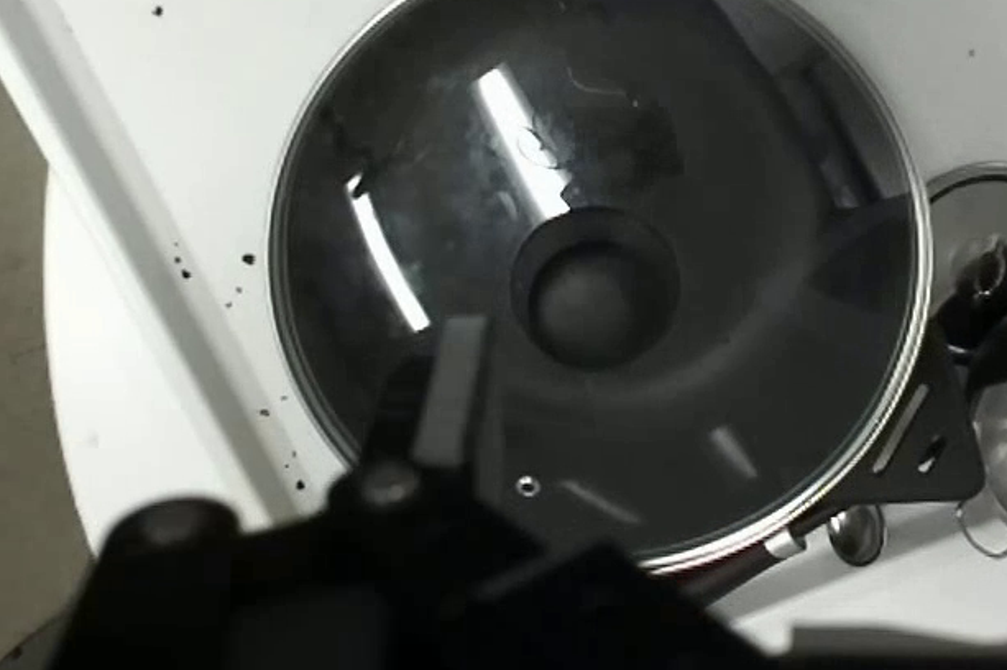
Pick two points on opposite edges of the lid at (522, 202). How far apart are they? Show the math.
True size ≈ 24.9 cm
Opposite edges: (306, 113), (911, 364)
Size in pixels = √((911 - 306)² + (364 - 113)²) = 655 px
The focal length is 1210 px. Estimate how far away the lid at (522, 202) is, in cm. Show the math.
Depth = focal length · true size / size in pixels = 1210 · 24.9 / 655 = 46.0 cm
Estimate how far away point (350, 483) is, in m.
0.114
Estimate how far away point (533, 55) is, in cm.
46.9
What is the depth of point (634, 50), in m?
0.467
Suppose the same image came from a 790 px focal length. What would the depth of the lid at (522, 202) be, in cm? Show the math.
Depth = focal length · true size / size in pixels = 790 · 24.9 / 655 = 30.0 cm
